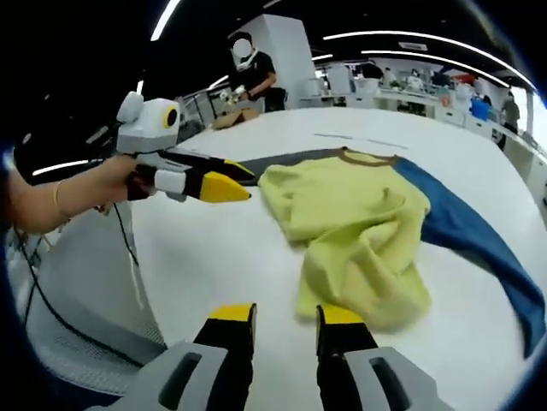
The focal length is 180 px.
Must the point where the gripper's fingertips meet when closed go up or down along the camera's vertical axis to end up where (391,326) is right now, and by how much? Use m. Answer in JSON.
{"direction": "down", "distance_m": 0.030}

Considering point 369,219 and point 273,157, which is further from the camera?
point 273,157

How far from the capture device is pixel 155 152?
155 millimetres

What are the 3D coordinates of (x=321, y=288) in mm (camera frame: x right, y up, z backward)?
(31, -54, -134)

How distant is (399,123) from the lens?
525 millimetres

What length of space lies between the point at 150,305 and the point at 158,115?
23.1 cm

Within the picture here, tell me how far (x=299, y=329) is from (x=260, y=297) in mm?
50

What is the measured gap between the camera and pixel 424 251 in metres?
0.151

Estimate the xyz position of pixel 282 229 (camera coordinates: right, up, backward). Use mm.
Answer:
(0, -12, -228)

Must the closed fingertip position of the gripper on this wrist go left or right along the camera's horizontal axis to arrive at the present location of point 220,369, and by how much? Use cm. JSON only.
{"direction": "left", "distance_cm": 3.4}

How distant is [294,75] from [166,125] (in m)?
2.951

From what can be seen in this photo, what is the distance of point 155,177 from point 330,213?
20.0cm

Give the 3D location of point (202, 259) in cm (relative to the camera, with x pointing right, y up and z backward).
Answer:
(-10.6, -5.1, -22.0)

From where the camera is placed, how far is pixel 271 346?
124mm

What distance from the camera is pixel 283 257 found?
0.640 ft

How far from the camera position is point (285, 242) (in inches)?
8.27

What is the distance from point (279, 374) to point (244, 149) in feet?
1.950

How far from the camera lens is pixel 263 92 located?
1293mm

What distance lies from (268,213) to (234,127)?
1099mm

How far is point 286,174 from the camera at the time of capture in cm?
30.7

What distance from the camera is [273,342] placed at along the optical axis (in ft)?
0.416

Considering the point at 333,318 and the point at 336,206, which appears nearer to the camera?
the point at 333,318

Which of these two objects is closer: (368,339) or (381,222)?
(368,339)

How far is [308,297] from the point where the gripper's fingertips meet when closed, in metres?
0.025

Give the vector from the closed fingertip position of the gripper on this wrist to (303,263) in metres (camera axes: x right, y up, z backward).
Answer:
(0.007, 0.018, -0.025)

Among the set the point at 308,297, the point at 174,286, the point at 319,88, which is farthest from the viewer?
the point at 319,88

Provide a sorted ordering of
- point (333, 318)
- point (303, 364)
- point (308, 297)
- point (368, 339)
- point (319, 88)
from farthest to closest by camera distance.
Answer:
1. point (319, 88)
2. point (308, 297)
3. point (303, 364)
4. point (333, 318)
5. point (368, 339)
